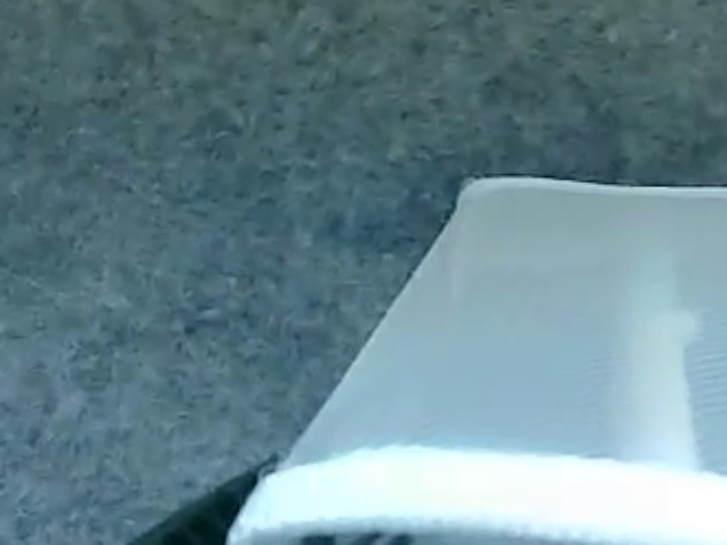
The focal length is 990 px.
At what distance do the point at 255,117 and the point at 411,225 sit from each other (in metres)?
0.051

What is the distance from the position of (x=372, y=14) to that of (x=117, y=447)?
0.135 meters

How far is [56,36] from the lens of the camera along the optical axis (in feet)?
0.880

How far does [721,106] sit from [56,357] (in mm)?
192

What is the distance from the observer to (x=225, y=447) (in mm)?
254

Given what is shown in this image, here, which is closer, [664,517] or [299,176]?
[664,517]

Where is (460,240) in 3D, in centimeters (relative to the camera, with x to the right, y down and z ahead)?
(2.5, -0.8, 26.5)

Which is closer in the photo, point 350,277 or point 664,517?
point 664,517

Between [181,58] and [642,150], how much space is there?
5.03 inches

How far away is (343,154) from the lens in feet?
0.888

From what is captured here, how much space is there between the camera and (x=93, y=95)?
0.267 metres

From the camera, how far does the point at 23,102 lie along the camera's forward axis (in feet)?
0.867

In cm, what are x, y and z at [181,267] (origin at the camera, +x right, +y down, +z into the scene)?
(-4.8, -0.1, 26.1)

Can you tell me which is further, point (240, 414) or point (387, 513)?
point (240, 414)

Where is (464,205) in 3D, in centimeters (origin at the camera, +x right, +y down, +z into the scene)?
(2.7, -1.8, 27.1)

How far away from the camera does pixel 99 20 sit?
270mm

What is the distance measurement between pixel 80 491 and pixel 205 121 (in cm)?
10.3

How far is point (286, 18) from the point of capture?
0.904 ft

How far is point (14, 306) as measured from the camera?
0.255 metres

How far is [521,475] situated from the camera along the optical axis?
10.7 cm

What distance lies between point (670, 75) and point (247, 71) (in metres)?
0.116
